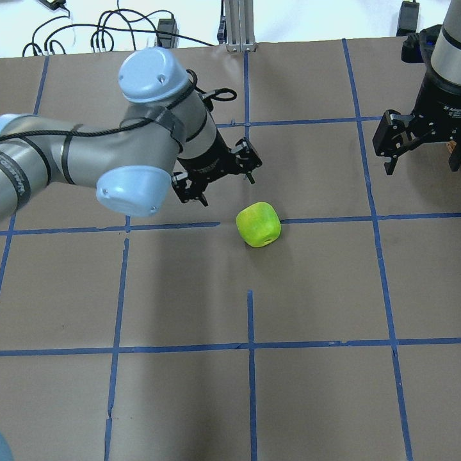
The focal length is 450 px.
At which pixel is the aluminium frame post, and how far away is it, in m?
(240, 33), 1.021 m
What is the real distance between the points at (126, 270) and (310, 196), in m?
0.390
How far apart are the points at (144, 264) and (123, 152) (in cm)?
40.4
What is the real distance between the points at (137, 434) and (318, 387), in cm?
31.0
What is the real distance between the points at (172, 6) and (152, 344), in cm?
94.9
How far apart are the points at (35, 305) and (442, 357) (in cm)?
73.4
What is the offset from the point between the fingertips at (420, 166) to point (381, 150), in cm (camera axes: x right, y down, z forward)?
-7.1, -1.4, -4.9
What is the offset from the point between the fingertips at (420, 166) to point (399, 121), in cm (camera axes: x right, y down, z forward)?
-5.9, -4.5, -8.3
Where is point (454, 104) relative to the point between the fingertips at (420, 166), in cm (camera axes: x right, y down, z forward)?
-2.0, -4.9, -14.4
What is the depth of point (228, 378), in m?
0.767
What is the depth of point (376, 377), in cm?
75.3
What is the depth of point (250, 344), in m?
0.787
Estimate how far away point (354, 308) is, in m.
0.804
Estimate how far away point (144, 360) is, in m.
0.783
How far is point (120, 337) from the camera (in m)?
0.803
